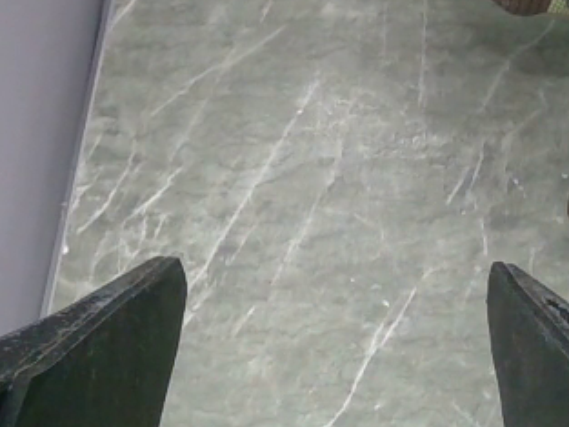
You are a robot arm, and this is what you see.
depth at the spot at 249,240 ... 40.1 cm
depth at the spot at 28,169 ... 41.2 cm
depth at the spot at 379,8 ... 41.0 cm
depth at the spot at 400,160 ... 39.3 cm
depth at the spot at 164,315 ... 14.0 cm
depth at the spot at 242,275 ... 39.9 cm
